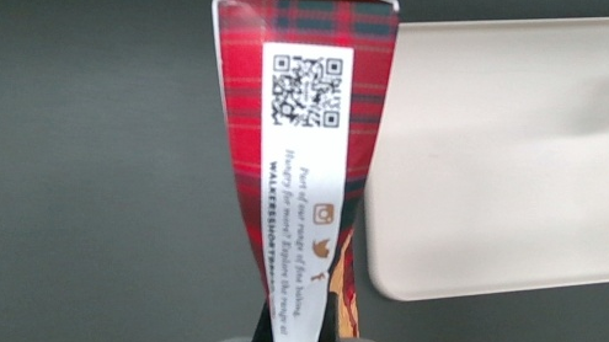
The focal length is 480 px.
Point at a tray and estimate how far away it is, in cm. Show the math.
Location: (519, 159)
Opposite edges: (539, 19), (548, 287)
Size in pixels = sqrt((548 - 539)^2 + (287 - 19)^2) = 268 px
Actual size ≈ 26.9 cm
Depth = focal length * actual size / size in pixels = 480 * 26.9 / 268 = 48.2 cm
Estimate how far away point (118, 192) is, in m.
0.445
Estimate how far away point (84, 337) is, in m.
0.440
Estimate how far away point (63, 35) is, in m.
0.443
